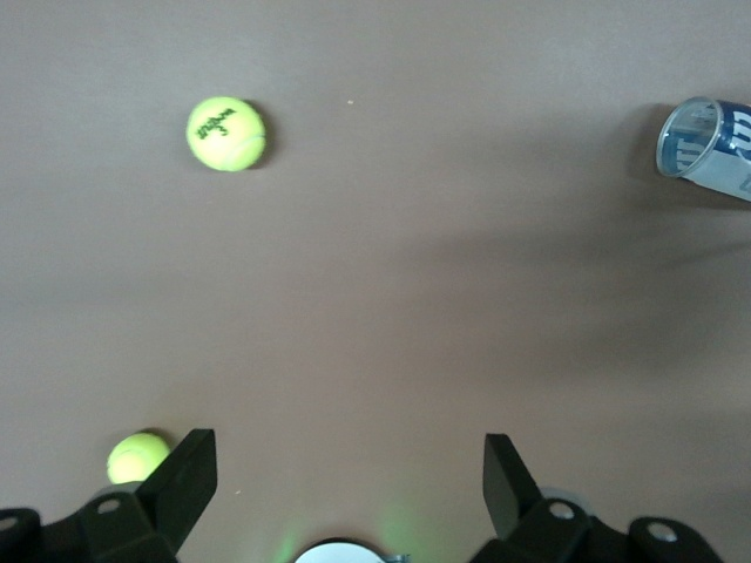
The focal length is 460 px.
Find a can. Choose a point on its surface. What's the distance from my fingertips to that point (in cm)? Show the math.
Where the fingertips would meet: pixel (350, 458), depth: about 16.4 cm
Can: pixel (705, 135), depth: about 43.6 cm
Ahead = object depth - fingertip depth = 43.6 - 16.4 = 27.2 cm
Right of the fingertips: about 32.7 cm
Down from the fingertips: about -20.9 cm
Straight-line distance = sqrt(ahead^2 + right^2 + down^2) = sqrt(27.2^2 + 32.7^2 + (-20.9)^2) = 47.4 cm
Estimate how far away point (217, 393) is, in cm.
57.5
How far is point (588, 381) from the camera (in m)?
0.582
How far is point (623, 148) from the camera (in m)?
0.479
